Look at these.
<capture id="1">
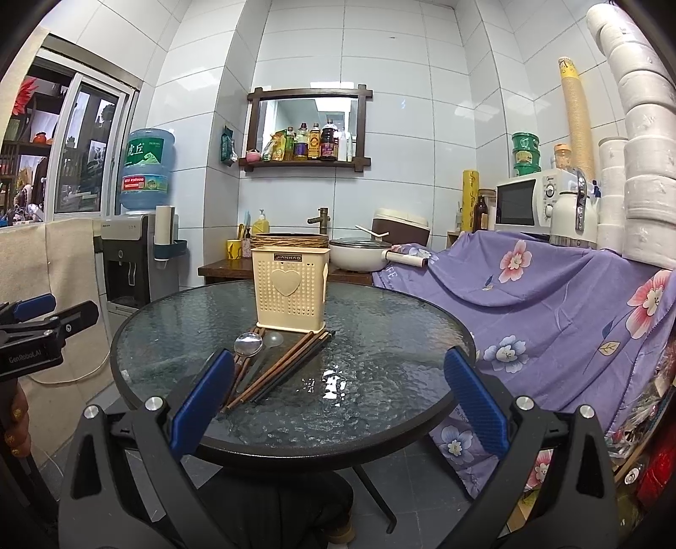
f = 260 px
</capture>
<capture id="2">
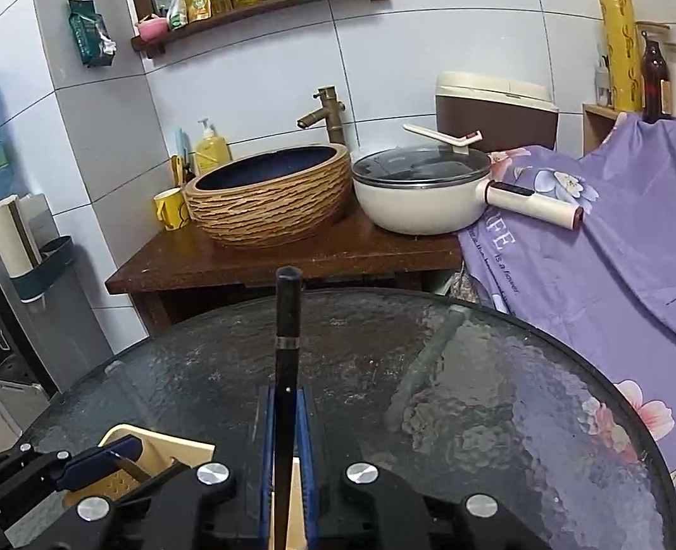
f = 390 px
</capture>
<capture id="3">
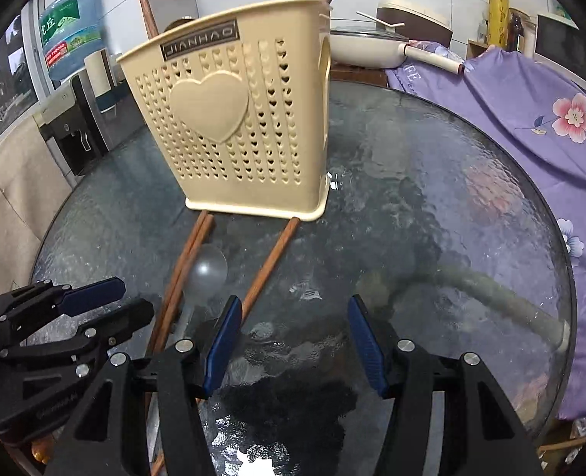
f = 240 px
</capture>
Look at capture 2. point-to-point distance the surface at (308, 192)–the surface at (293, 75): 0.475 m
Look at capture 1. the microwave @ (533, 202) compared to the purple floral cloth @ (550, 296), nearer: the purple floral cloth
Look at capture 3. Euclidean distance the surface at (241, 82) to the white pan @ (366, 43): 0.633 m
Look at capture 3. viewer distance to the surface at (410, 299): 0.143 m
